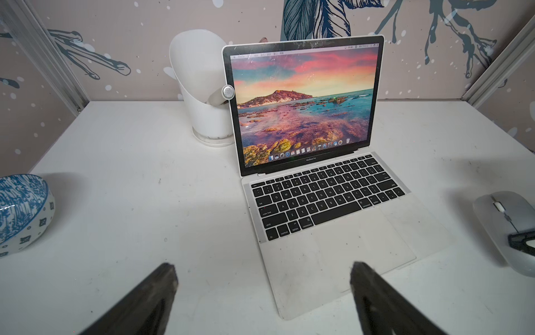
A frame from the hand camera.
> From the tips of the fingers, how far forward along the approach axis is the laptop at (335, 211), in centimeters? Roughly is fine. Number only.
20
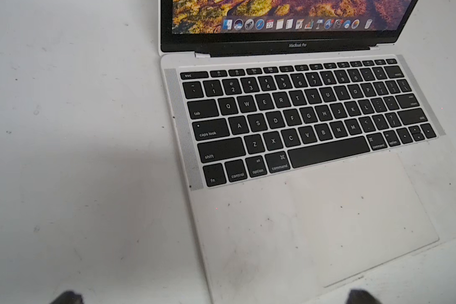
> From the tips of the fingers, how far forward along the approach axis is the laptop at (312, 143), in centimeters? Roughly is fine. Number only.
18
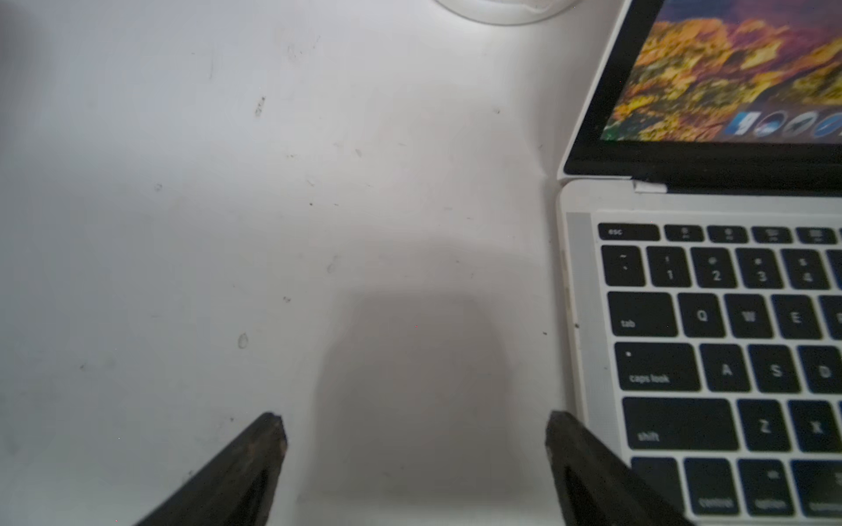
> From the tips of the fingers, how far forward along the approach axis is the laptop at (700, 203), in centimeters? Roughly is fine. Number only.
7
